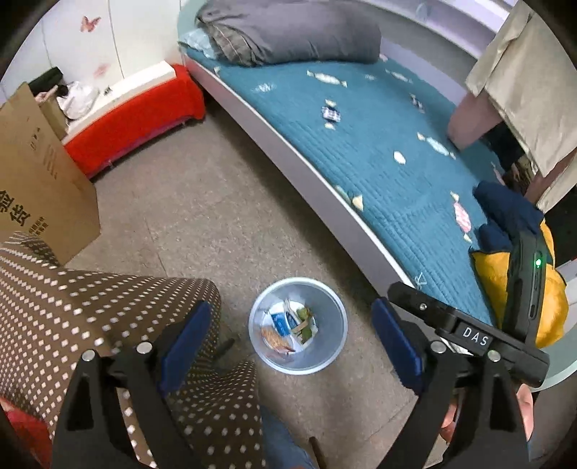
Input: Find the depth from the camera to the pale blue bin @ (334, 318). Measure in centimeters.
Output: It's roughly 58.7 centimetres from the lens.
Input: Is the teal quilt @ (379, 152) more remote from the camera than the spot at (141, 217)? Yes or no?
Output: No
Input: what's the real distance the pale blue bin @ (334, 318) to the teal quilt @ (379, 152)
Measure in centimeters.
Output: It's about 48.1 centimetres.
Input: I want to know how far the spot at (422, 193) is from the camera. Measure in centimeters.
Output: Estimated at 50.2 centimetres.
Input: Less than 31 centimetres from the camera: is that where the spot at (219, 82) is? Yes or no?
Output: No
